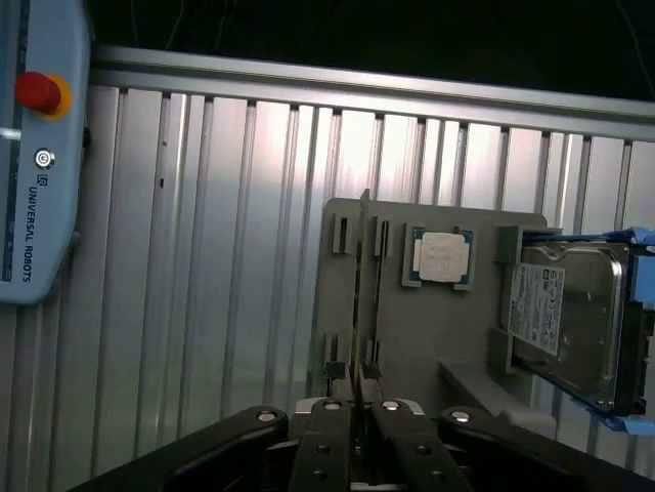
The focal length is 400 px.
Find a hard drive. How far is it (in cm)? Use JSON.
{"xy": [578, 323], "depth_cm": 25.8}
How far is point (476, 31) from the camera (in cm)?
111.5
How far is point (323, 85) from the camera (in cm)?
37.2
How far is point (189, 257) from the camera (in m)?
0.373
